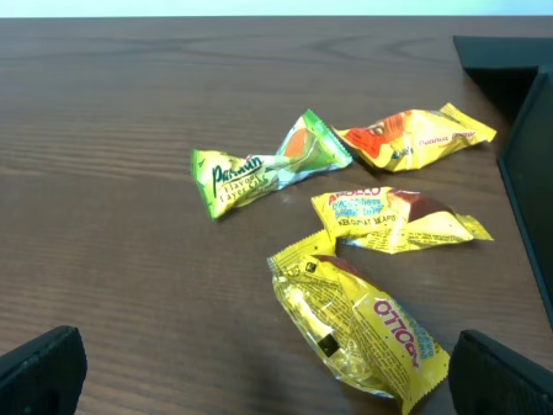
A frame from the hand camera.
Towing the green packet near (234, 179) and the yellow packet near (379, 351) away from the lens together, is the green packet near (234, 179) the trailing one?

No

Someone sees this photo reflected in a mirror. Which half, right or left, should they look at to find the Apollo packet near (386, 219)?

Left

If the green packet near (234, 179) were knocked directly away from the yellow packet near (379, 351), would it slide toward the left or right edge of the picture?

Left

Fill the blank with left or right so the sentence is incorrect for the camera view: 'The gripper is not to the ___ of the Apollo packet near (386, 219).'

Left

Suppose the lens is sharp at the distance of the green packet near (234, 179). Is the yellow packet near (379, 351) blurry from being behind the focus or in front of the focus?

In front of the focus

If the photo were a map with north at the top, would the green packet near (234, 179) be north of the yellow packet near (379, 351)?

Yes

